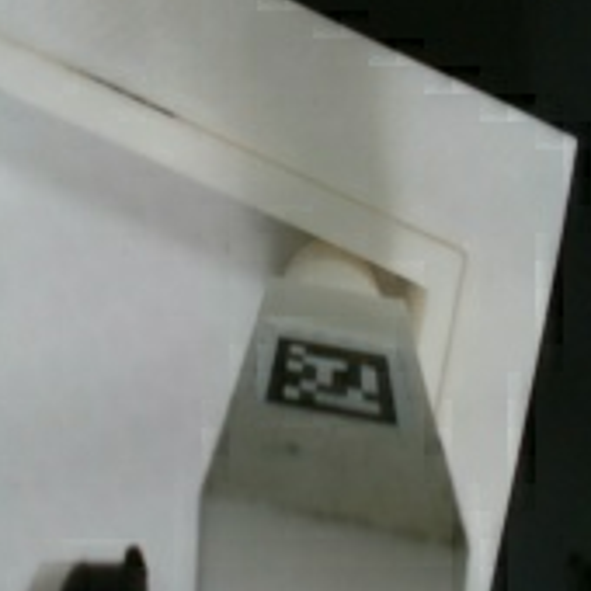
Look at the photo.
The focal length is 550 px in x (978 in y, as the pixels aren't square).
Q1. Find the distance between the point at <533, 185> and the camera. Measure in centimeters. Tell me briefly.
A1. The camera is 12.4 centimeters from the point at <533, 185>.

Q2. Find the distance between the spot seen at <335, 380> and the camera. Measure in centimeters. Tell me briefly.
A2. 9.1 centimeters.

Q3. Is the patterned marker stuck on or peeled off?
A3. The marker is stuck onto the pale tapered part.

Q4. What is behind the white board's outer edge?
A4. A dark, nearly black background

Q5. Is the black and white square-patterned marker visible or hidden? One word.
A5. Visible

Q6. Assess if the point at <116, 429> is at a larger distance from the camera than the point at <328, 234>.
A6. yes

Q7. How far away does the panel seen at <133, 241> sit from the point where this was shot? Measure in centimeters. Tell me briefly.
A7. The camera is 15.5 centimeters from the panel seen at <133, 241>.

